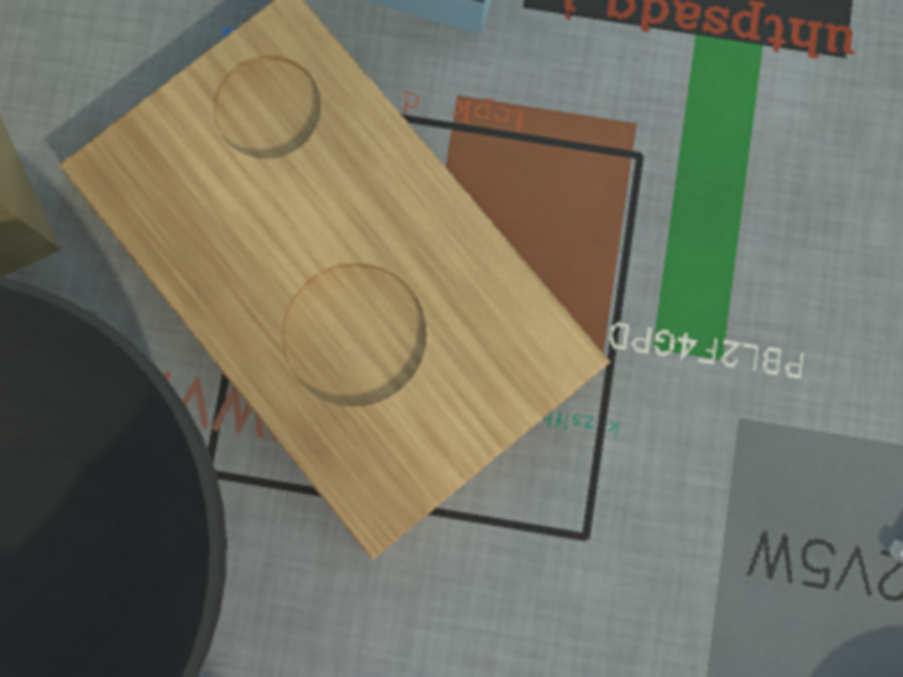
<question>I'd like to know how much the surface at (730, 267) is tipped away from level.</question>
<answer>~0°</answer>
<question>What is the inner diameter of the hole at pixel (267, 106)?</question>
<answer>~2.5 centimetres</answer>
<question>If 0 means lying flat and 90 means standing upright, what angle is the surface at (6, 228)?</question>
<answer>~90°</answer>
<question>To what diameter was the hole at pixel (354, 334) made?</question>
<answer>~3.3 centimetres</answer>
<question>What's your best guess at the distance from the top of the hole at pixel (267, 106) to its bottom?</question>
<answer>~0.4 centimetres</answer>
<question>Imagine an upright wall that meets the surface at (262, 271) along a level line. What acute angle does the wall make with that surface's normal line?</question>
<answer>~0°</answer>
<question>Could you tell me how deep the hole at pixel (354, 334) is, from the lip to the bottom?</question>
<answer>~0.4 centimetres</answer>
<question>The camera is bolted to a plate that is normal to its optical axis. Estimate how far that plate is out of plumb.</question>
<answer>~83°</answer>
